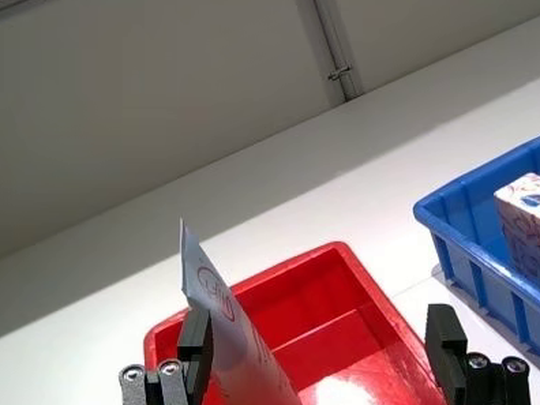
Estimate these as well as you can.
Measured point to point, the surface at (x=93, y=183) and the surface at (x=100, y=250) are 15.4 cm apart.
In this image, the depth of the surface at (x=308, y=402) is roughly 40.7 cm.
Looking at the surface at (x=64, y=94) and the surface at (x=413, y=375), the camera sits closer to the surface at (x=413, y=375).
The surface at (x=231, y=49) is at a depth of 81.9 cm.
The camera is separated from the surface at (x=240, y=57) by 82.9 cm.
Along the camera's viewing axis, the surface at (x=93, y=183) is 86.6 cm out.
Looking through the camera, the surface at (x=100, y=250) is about 75.5 cm away.
